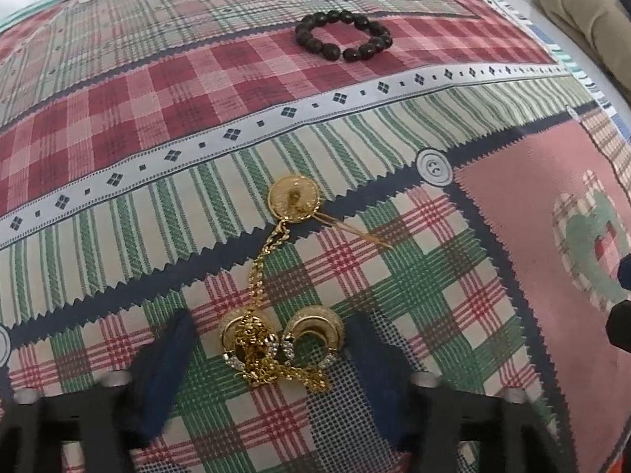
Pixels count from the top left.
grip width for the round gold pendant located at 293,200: 2.3 cm
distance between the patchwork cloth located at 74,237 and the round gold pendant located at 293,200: 10.6 cm
